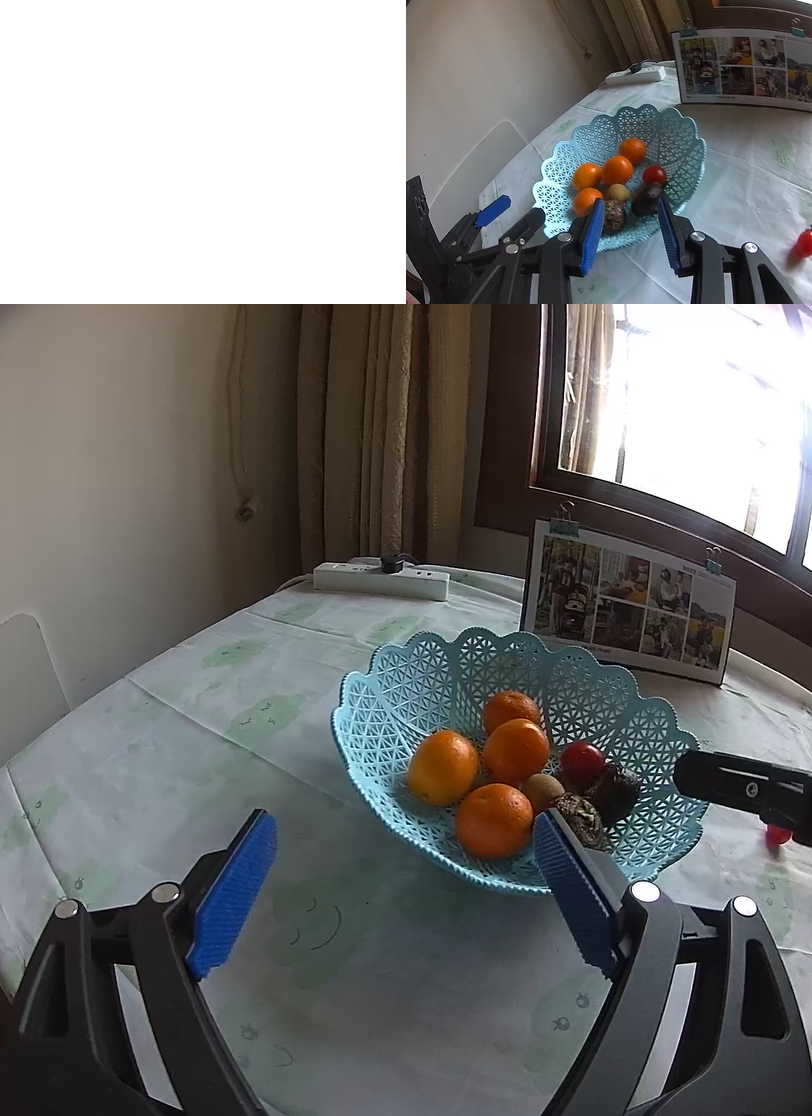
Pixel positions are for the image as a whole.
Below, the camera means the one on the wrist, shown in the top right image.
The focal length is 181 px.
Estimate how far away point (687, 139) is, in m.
0.206
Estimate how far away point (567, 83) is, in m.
0.740
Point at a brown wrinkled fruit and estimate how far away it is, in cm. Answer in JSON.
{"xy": [614, 217], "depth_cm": 17.1}
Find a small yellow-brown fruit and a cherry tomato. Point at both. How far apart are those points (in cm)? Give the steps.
Small yellow-brown fruit: at (617, 192), depth ≈ 20.0 cm
Cherry tomato: at (653, 175), depth ≈ 20.3 cm
Offset across the image ≈ 4.6 cm
Depth offset = 20.3 - 20.0 = 0.3 cm
Straight-line distance = √(offset across the image² + depth offset²) = √(4.6² + 0.3²) = 4.6 cm
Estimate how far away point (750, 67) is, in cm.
23.1
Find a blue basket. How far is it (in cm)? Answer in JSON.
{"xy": [662, 127], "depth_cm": 24.9}
